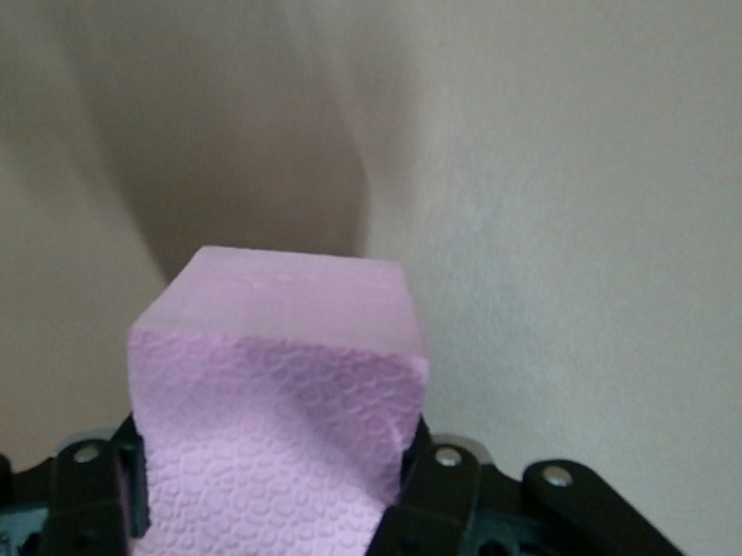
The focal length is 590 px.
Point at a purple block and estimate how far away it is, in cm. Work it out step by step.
Pixel: (277, 366)
Edges: (133, 401), (422, 401)
Size in pixels = 422 - 133 = 289 px
Physical size ≈ 5.8 cm
Distance from the camera = focal length * physical size / size in pixels = 590 * 5.8 / 289 = 11.8 cm
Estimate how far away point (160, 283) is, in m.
0.211
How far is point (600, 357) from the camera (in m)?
0.215
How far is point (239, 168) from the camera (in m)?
0.197
